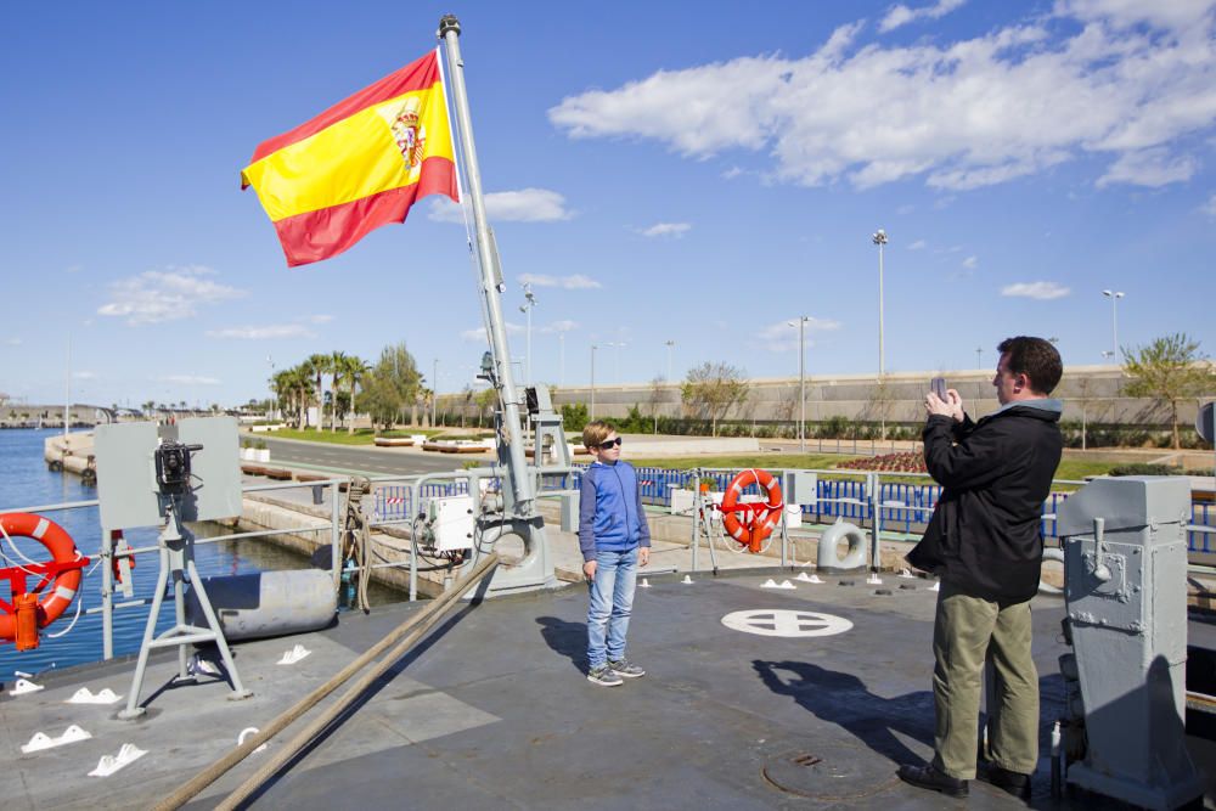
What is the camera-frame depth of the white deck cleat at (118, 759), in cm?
485.5
